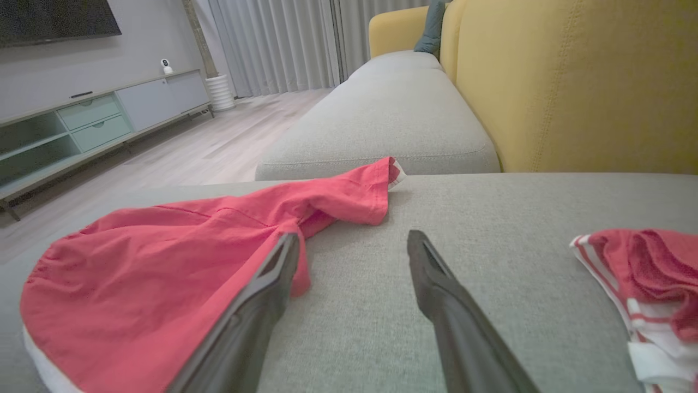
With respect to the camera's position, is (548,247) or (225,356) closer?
(225,356)

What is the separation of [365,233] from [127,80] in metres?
3.149

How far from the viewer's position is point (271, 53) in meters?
3.488

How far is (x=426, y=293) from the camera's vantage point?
0.278 ft

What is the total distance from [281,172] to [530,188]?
1.594ft

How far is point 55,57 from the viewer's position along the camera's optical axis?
1799mm

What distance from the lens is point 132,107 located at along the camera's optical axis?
2.063m

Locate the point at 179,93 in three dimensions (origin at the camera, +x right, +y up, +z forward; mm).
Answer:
(-1609, 1184, 2498)

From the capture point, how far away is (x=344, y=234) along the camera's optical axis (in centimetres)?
28.0

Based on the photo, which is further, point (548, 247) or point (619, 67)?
point (619, 67)

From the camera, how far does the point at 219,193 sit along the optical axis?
0.449 meters

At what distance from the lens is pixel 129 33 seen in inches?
91.48

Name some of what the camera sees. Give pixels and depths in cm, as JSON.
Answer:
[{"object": "garment", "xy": [163, 261], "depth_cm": 21.7}]

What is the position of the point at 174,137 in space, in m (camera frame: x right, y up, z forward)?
(-1.642, 0.762, 2.481)

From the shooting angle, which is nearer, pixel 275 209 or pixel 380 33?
pixel 275 209

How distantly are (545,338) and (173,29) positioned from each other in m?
3.902

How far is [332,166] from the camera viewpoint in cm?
59.1

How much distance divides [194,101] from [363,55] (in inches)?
80.17
